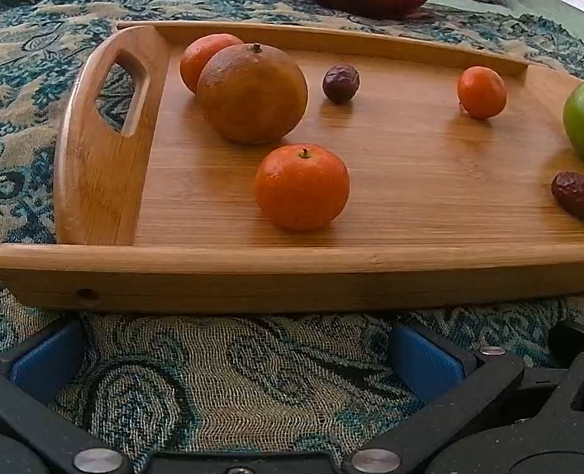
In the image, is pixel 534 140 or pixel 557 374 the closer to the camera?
pixel 557 374

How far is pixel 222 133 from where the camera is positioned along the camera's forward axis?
0.213 meters

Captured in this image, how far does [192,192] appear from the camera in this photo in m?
0.191

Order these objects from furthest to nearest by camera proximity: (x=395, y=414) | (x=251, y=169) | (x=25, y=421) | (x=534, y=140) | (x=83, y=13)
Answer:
(x=83, y=13), (x=534, y=140), (x=251, y=169), (x=395, y=414), (x=25, y=421)

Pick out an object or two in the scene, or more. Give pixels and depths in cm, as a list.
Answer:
- wooden tray (356,283): 14.7 cm

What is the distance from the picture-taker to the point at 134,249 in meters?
0.135

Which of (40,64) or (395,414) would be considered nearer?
(395,414)

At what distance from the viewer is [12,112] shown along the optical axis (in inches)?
9.34

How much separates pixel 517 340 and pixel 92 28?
38.0 centimetres

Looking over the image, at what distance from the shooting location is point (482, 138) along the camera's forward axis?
0.868 feet

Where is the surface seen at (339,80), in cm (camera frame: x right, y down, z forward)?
(2.8, -9.0, 26.2)

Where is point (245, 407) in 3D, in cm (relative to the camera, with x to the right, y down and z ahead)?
(-1.2, 4.8, 12.7)

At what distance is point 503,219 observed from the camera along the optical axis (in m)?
0.205

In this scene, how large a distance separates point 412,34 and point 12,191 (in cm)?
42.2

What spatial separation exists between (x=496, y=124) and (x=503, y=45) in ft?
0.845

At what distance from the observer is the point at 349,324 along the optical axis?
0.502 ft

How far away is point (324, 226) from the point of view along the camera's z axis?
18.5cm

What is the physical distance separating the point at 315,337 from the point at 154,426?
57 mm
